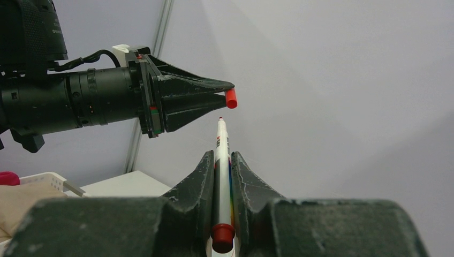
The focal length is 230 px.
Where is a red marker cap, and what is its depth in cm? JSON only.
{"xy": [231, 96], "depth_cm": 24.5}
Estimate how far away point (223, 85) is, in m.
0.247
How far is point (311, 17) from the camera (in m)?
0.718
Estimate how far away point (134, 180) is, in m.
0.908
